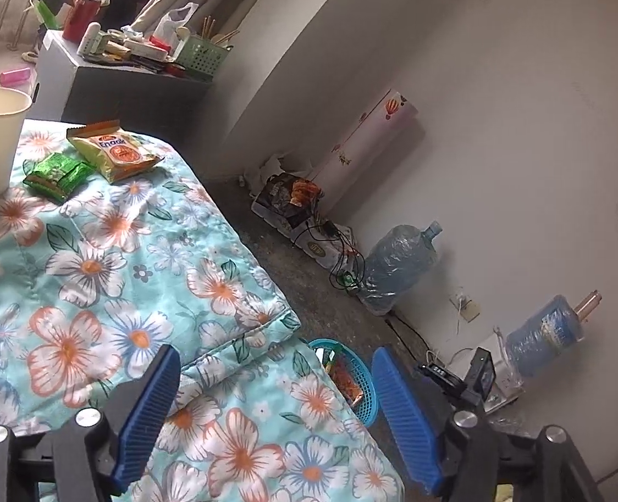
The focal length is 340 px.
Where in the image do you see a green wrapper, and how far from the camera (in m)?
[58, 175], 0.243 m

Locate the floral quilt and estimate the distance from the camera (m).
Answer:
[52, 310], 0.184 m

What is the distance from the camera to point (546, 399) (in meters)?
1.341

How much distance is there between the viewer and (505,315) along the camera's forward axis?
1.465 metres

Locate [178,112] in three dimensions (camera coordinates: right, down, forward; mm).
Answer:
(-450, -500, 1066)

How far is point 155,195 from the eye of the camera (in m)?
0.334

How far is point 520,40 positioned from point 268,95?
1.254 meters

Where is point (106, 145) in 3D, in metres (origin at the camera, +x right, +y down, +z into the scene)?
(-0.226, -0.124, 0.322)

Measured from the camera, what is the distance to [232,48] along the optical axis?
1.138 meters

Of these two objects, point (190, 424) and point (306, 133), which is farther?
point (306, 133)

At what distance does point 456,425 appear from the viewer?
0.240 ft

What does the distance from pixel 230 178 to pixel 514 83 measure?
143.5 cm

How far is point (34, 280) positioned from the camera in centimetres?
18.7

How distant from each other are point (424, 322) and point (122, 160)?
5.358 feet

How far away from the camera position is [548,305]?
1.259 meters

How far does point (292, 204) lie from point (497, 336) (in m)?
1.156

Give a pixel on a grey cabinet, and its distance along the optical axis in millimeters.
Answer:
(118, 85), 770 millimeters

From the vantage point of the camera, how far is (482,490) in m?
0.051

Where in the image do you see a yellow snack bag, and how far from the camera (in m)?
(115, 151), 0.326 m

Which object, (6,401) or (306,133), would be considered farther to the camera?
(306,133)

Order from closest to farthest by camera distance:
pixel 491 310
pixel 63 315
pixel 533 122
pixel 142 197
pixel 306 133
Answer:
pixel 63 315, pixel 142 197, pixel 533 122, pixel 491 310, pixel 306 133
